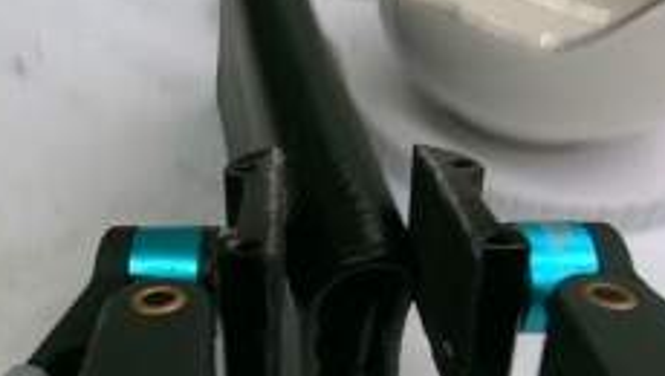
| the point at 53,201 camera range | 23.2cm |
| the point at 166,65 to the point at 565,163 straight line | 18.5cm |
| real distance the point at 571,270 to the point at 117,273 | 6.5cm |
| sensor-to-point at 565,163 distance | 24.0cm |
